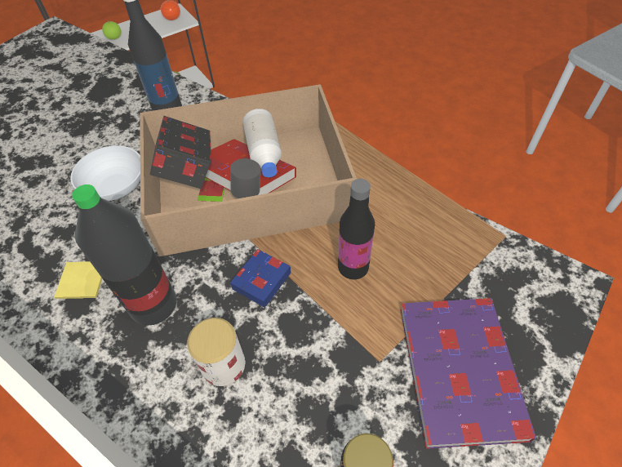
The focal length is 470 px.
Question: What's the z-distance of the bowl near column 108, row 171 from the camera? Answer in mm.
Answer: 1066 mm

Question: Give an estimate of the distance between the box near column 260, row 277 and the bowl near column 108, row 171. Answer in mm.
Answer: 475 mm

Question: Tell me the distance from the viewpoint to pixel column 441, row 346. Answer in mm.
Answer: 780 mm

